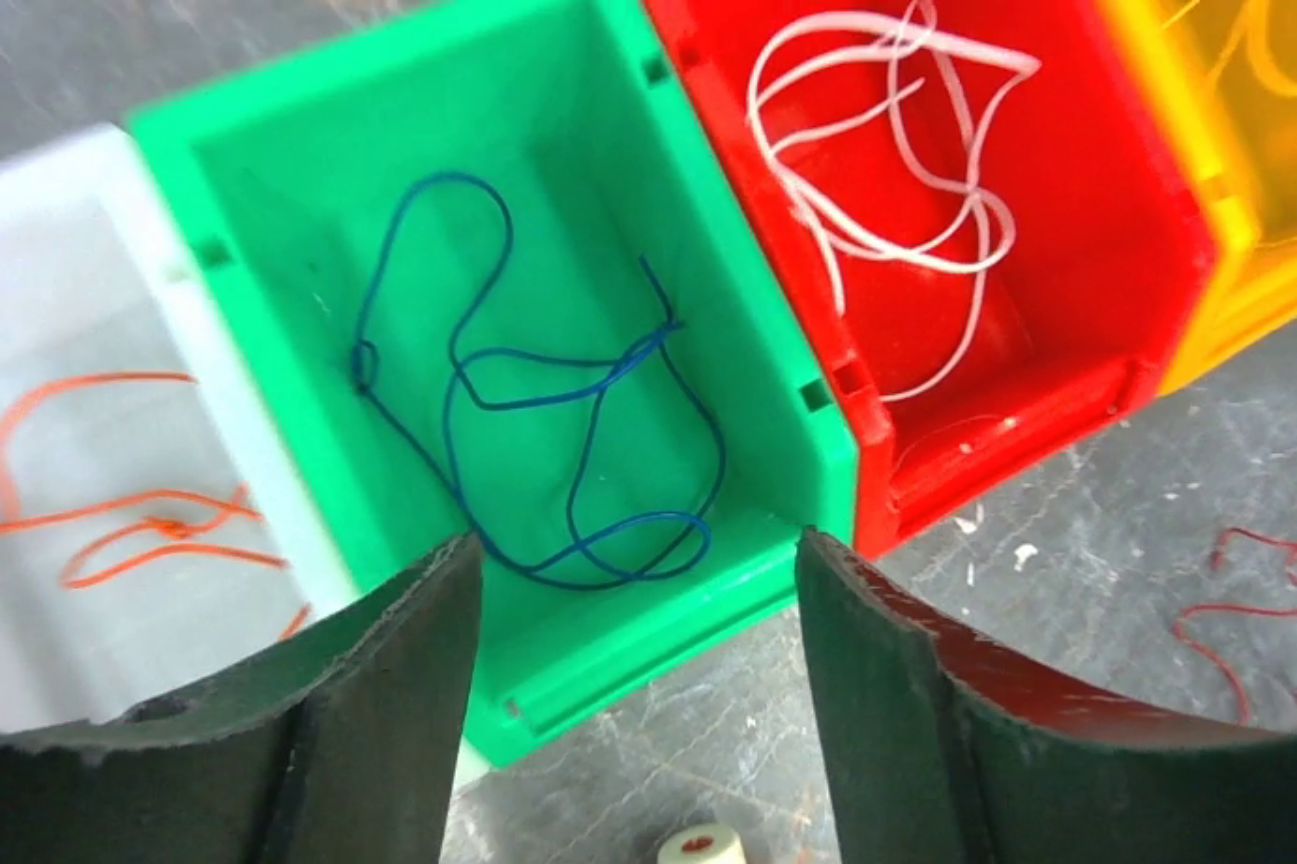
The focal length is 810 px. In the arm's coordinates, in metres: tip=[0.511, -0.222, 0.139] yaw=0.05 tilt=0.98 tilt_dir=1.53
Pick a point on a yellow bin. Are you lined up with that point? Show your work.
Yellow bin: at (1284, 83)
Spot straight below the gripper: (596, 546)
Offset right in the image: about 0.248 m
Offset up in the image: about 0.165 m
Image right, in the arm's axes = (cos(yaw), sin(yaw)) = (cos(0.05), sin(0.05)) = (0.999, 0.050)
Image up, in the arm's axes = (-sin(yaw), cos(yaw)) = (-0.050, 0.999)
Move = offset right * image right + offset up * image up = 0.248 * (0.999, 0.050) + 0.165 * (-0.050, 0.999) = (0.240, 0.177) m
Target = tip + move = (0.511, -0.222) + (0.240, 0.177) = (0.751, -0.045) m
Distance to move = sqrt(0.240^2 + 0.177^2) = 0.298 m
Lined up (within 0.02 m)? 0.298 >= 0.02, so no
